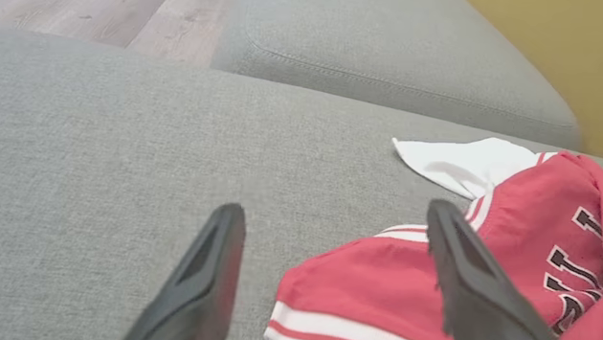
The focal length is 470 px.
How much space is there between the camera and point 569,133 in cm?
68.5

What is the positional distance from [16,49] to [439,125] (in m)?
0.376

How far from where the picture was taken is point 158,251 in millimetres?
236

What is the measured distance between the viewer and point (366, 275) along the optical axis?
223mm

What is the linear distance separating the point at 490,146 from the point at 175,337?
1.213 ft

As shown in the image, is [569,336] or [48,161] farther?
[48,161]

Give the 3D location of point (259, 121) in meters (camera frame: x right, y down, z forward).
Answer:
(-0.032, -0.038, 0.365)

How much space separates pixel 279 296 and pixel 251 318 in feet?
0.058

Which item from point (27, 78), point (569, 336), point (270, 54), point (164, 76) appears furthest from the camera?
point (270, 54)

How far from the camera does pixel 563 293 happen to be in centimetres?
24.4

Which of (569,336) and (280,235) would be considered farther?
(280,235)

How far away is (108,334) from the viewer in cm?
19.7

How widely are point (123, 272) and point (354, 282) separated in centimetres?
10.8

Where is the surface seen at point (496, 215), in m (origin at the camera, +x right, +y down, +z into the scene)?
(0.115, 0.027, 0.268)

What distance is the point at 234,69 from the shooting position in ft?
2.090

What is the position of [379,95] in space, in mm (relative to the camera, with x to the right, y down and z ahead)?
(105, -100, 626)

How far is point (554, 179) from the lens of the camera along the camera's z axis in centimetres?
27.9

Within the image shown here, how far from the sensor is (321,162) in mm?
333

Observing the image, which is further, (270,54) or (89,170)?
(270,54)

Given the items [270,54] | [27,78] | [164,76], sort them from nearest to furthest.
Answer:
1. [27,78]
2. [164,76]
3. [270,54]

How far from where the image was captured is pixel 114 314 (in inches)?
8.08

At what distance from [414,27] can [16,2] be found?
1138 mm

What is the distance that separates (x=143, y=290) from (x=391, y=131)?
0.858 feet
